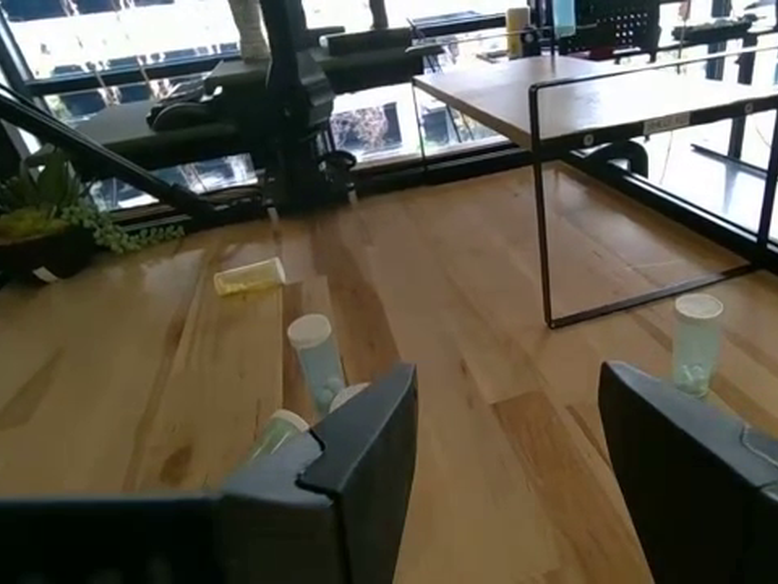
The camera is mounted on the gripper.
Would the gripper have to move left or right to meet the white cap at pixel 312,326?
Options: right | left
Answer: left
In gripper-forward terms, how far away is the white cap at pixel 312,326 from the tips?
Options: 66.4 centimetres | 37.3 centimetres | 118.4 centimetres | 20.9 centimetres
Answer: 20.9 centimetres
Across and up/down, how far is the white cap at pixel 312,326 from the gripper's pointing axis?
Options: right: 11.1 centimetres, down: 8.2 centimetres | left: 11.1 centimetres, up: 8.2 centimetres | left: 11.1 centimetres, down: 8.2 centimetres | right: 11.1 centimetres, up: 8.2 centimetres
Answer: left: 11.1 centimetres, down: 8.2 centimetres
